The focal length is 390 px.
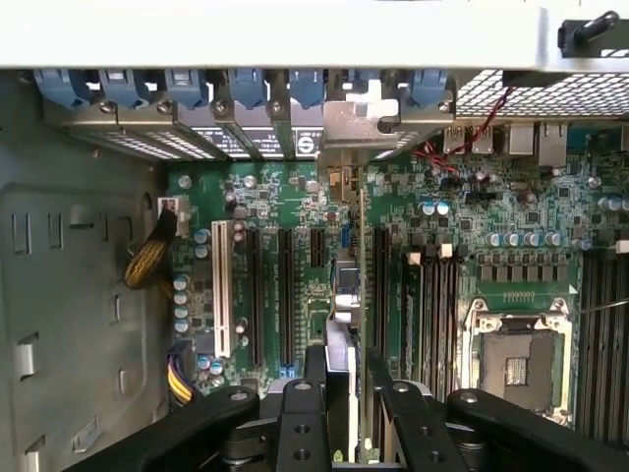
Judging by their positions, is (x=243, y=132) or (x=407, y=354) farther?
(x=407, y=354)

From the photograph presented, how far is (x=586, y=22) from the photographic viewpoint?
0.100m

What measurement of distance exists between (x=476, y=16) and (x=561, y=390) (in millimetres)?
265

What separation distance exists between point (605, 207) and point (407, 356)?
164 millimetres

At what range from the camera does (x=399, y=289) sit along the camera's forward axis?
25.7cm

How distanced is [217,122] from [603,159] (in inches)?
10.03

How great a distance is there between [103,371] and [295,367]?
11.7 centimetres

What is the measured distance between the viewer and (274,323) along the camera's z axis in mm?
256

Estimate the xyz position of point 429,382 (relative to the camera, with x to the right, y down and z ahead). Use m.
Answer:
(0.078, 0.095, 0.259)

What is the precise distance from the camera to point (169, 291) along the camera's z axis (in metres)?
0.252

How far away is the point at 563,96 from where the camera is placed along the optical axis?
174 mm

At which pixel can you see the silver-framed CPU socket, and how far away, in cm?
[516, 359], 26.1 cm

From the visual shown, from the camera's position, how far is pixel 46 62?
0.096 metres

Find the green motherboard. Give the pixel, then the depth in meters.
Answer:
[314, 197], 0.251 meters

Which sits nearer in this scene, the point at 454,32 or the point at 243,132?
the point at 454,32

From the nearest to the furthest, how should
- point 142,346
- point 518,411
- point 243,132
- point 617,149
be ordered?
point 518,411
point 243,132
point 142,346
point 617,149

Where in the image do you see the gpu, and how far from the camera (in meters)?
[344,305], 0.145 meters

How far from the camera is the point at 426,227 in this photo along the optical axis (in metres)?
0.254

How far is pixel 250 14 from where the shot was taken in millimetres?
96

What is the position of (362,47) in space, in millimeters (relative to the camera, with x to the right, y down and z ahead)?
(12, -49, 98)
